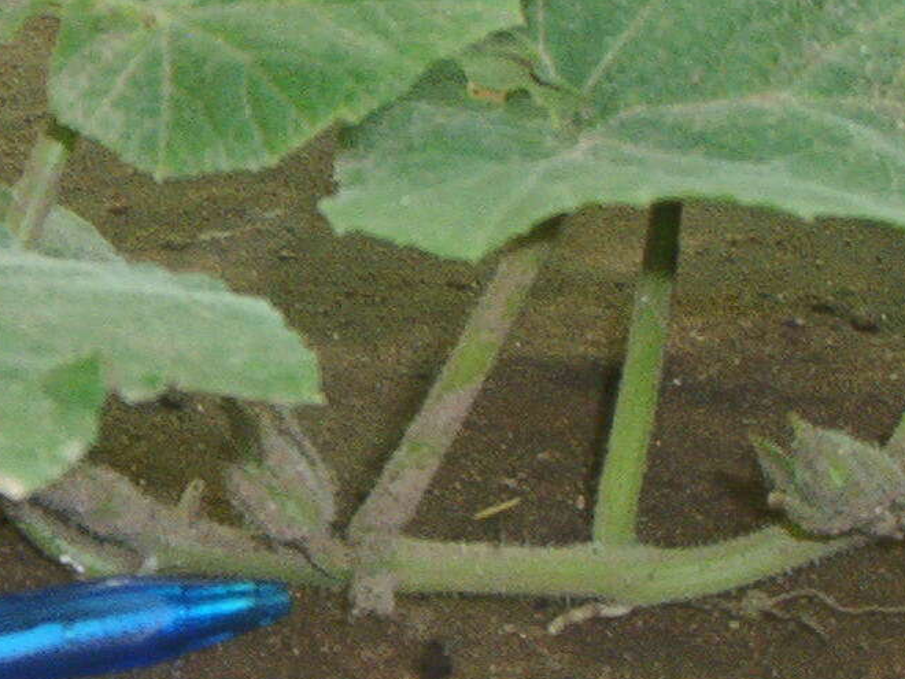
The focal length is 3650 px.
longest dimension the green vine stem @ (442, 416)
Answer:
~4.7 cm
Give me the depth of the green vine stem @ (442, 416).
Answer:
~39.3 cm
